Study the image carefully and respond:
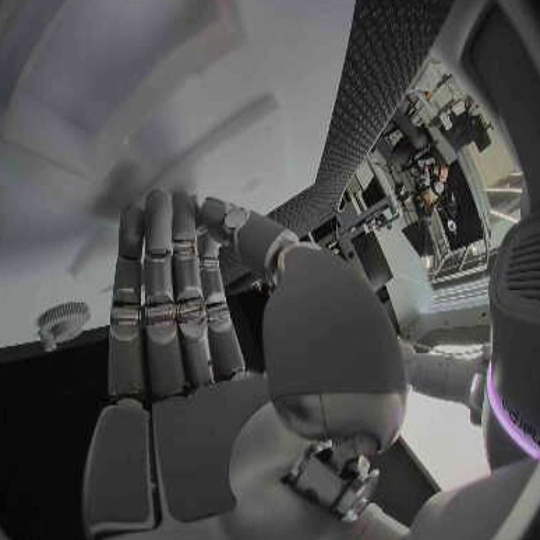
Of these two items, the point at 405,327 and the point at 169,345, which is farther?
the point at 405,327

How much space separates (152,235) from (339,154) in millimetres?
220

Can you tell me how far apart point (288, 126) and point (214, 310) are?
10.9 centimetres

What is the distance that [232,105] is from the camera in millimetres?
77

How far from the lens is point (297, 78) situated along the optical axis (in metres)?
0.082

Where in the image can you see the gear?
(62,321)

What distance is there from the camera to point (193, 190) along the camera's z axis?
0.363 feet

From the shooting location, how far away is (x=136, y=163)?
71mm

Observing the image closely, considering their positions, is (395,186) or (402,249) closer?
(395,186)

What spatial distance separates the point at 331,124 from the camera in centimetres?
14.8

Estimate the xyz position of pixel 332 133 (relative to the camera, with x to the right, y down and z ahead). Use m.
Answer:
(0.064, -0.106, 0.162)

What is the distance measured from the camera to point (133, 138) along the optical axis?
59 mm

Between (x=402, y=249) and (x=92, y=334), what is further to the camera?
(x=402, y=249)

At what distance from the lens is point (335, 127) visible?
0.510 feet

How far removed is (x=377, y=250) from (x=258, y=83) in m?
1.310

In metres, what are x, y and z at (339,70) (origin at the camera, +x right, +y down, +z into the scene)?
(0.047, -0.098, 0.088)

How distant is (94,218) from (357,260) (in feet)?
4.160

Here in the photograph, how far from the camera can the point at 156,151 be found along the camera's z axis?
2.90 inches
